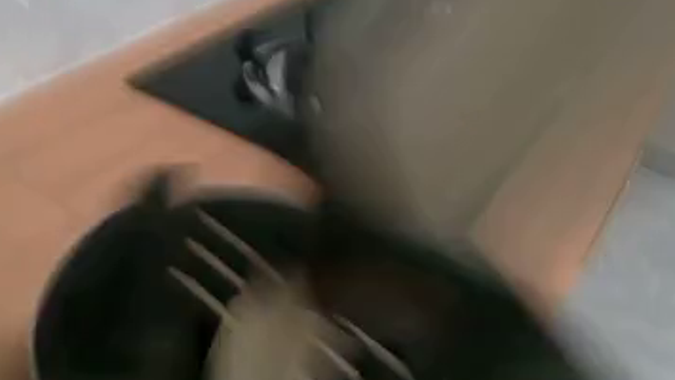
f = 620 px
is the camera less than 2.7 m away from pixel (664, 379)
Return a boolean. true
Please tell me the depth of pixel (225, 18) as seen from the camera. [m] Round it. 0.91
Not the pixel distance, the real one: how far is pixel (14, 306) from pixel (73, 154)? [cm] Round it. 21
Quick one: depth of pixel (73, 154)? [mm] 614
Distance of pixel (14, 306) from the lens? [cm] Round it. 44
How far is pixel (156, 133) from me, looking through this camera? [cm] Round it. 67
